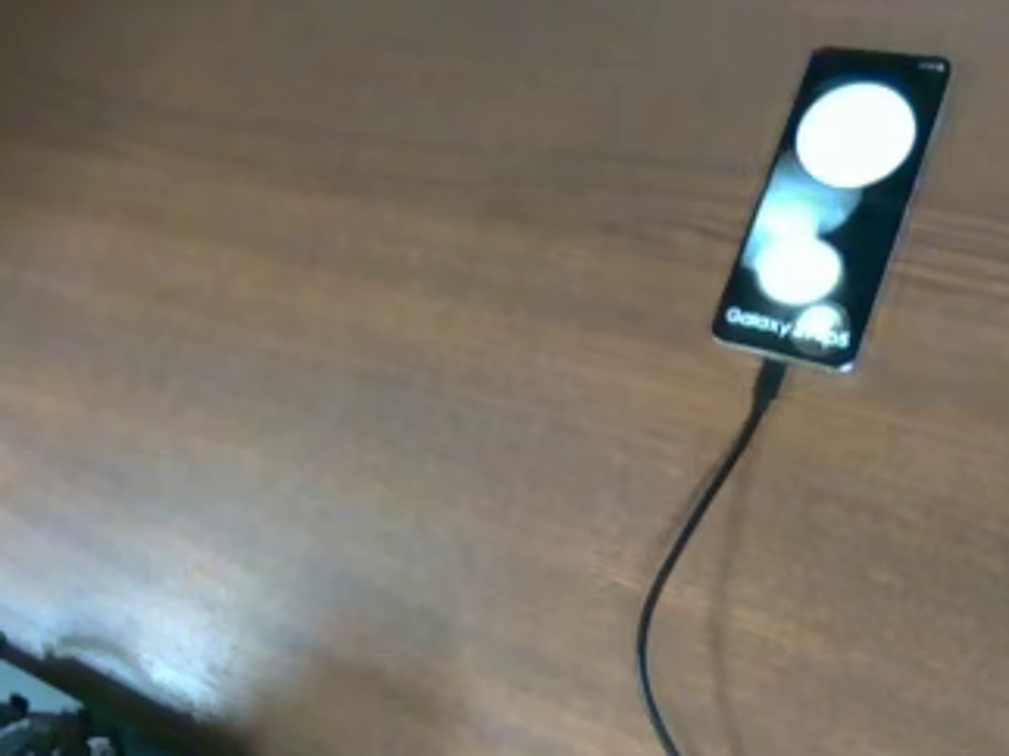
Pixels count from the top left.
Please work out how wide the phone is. Approx. 7.0 cm.
